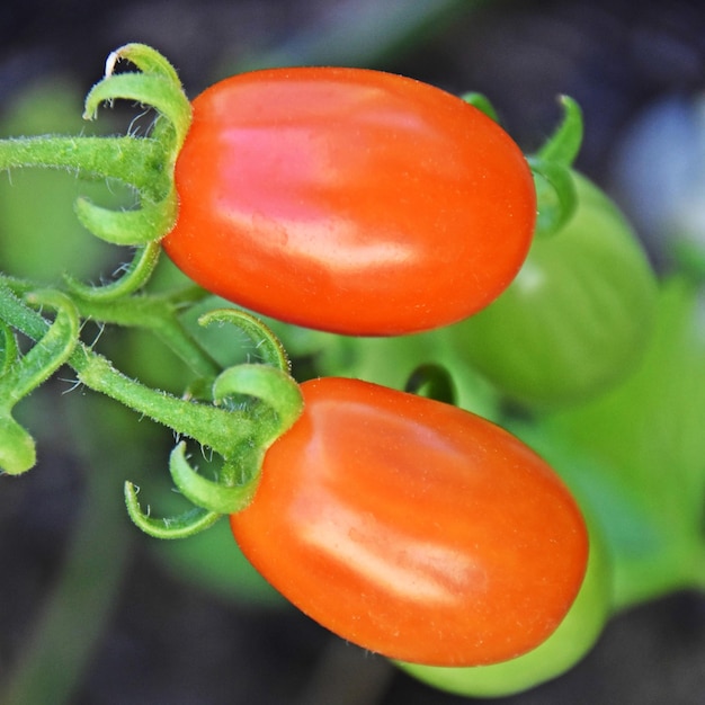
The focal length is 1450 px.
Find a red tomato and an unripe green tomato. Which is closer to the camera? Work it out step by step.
Red tomato: at (349, 199), depth: about 13.0 cm
Unripe green tomato: at (568, 310), depth: about 18.2 cm
Depths: 13.0 < 18.2
Closer to the camera: red tomato
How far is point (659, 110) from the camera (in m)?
0.246
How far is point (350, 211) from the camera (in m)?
0.130
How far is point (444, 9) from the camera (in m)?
0.245
